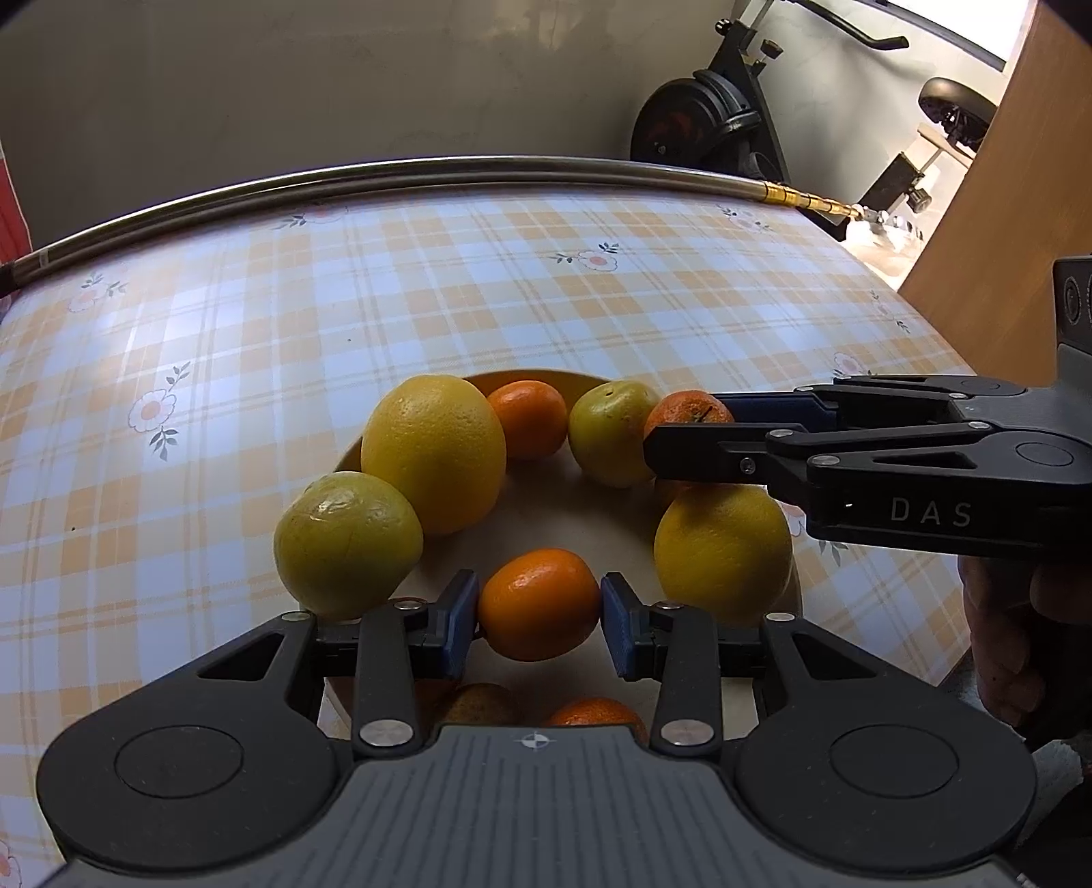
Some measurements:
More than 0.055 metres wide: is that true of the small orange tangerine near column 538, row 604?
no
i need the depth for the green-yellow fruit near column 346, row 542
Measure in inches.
5.3 inches, roughly.
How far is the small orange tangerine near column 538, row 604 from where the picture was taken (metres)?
Approximately 0.132 metres.
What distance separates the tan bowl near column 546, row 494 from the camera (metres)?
The tan bowl near column 546, row 494 sits about 0.226 metres away.
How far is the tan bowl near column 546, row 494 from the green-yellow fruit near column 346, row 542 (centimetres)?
Looks like 10.8 centimetres.
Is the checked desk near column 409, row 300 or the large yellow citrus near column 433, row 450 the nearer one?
That would be the large yellow citrus.
